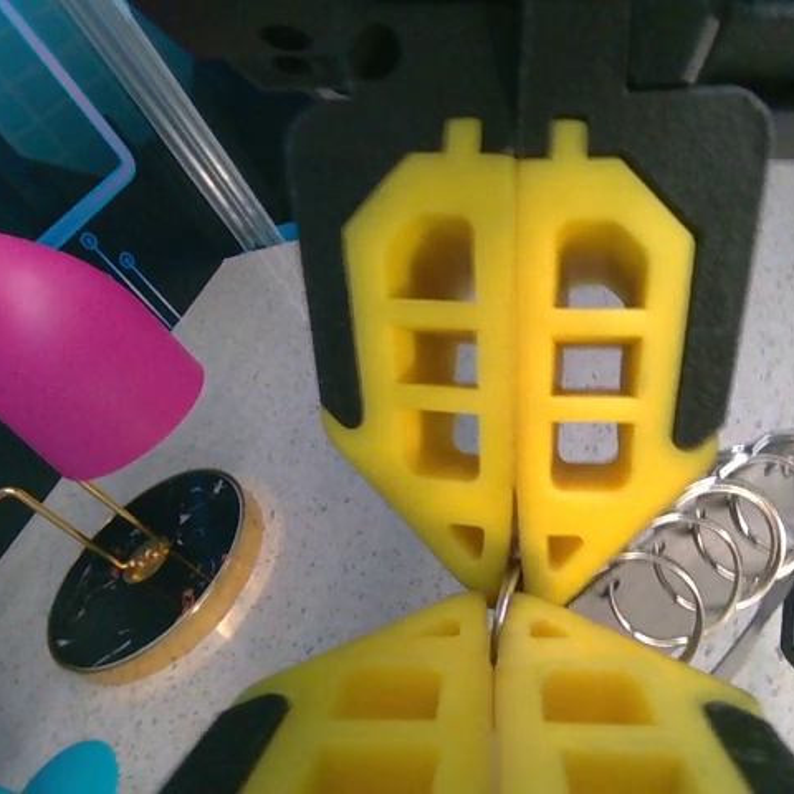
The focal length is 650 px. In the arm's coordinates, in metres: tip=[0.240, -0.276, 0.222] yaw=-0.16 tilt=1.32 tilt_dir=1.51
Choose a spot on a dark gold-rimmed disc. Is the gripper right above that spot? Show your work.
Dark gold-rimmed disc: pixel (153, 571)
Where the gripper would land: (494, 632)
Offset right in the image ≈ -0.319 m
Offset up in the image ≈ 0.187 m
Image right, in the arm's axes = (cos(yaw), sin(yaw)) = (cos(-0.16), sin(-0.16)) = (0.987, -0.159)
Image up, in the arm's axes = (-sin(yaw), cos(yaw)) = (0.159, 0.987)
Move = offset right × image right + offset up × image up = -0.319 × (0.987, -0.159) + 0.187 × (0.159, 0.987) = (-0.285, 0.235) m
Goal = tip + move = (0.240, -0.276) + (-0.285, 0.235) = (-0.045, -0.041) m
Distance to move = √((-0.285)² + 0.235²) = 0.369 m
Lined up (within 0.02 m)? 0.369 ≥ 0.02, so no
